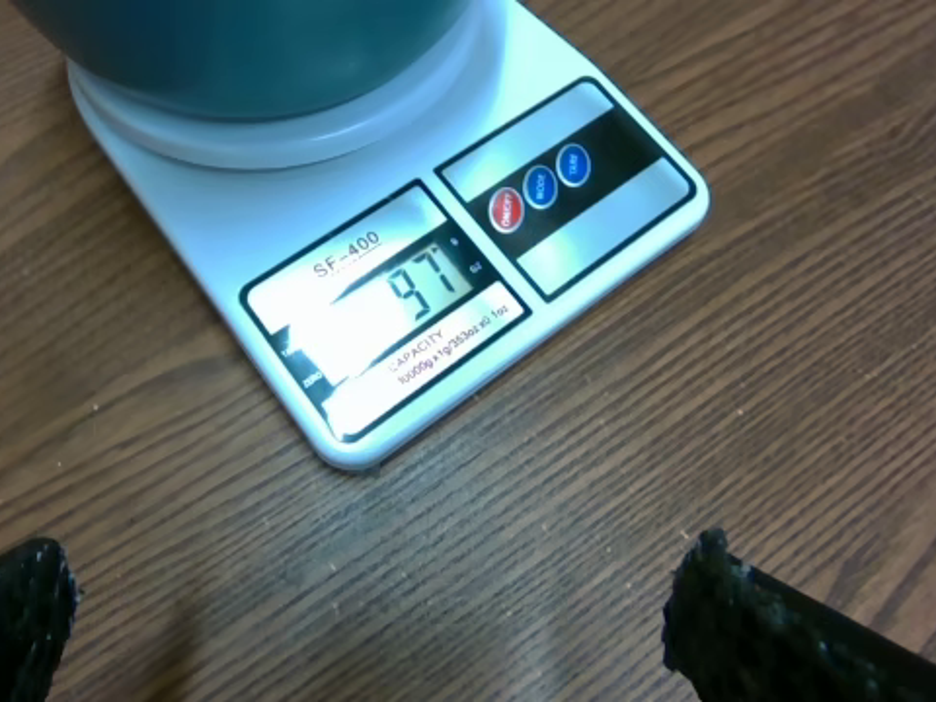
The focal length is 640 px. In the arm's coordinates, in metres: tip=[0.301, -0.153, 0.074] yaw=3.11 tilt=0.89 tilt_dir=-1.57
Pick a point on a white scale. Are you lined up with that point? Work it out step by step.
White scale: at (404, 227)
Where the gripper would land if it went straight down: (387, 606)
Error right in the picture ~ 0.005 m
Error up in the picture ~ 0.106 m
Picture right, in the arm's axes = (cos(yaw), sin(yaw)) = (cos(3.11), sin(3.11)) = (-1.000, 0.032)
Picture up, in the arm's axes = (-sin(yaw), cos(yaw)) = (-0.032, -1.000)
Move = error right * picture right + error up * picture up = 0.005 * (-1.000, 0.032) + 0.106 * (-0.032, -1.000) = (-0.008, -0.106) m
Target = tip + move = (0.301, -0.153) + (-0.008, -0.106) = (0.293, -0.259) m
Distance to move = sqrt((-0.008)**2 + (-0.106)**2) = 0.106 m
Lined up (within 0.02 m)? 0.106 >= 0.02, so no
